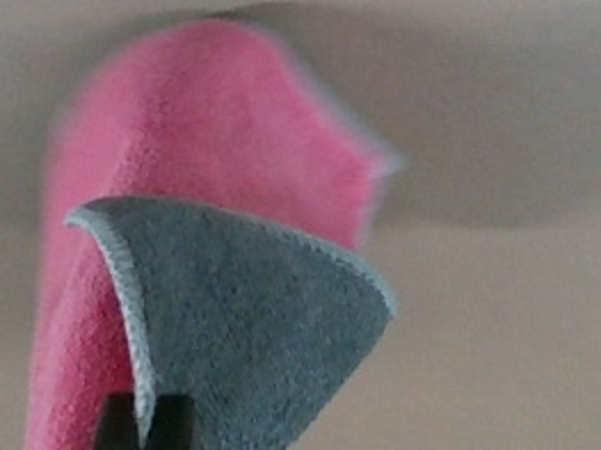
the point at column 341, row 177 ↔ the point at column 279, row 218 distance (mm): 58
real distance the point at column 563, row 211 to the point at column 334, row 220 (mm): 95
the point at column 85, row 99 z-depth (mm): 361
